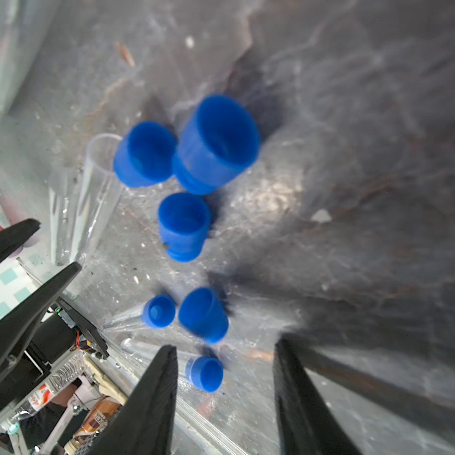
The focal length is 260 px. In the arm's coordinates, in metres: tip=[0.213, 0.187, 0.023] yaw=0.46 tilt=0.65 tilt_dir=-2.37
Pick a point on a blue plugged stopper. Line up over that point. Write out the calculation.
Blue plugged stopper: pixel (146, 150)
Spot straight below the gripper: (248, 329)
Offset right in the picture ≈ -0.030 m
Offset up in the picture ≈ 0.071 m
Picture right, in the arm's axes = (cos(yaw), sin(yaw)) = (cos(0.46), sin(0.46)) = (0.896, 0.444)
Picture up, in the arm's axes = (-sin(yaw), cos(yaw)) = (-0.444, 0.896)
Move = offset right · picture right + offset up · picture up = -0.030 · (0.896, 0.444) + 0.071 · (-0.444, 0.896) = (-0.058, 0.050) m
New position = tip + move = (0.213, 0.187) + (-0.058, 0.050) = (0.155, 0.237) m
Length of the move = √((-0.058)² + 0.050²) = 0.077 m
Lined up to begin with (within 0.02 m)? 0.077 ≥ 0.02, so no
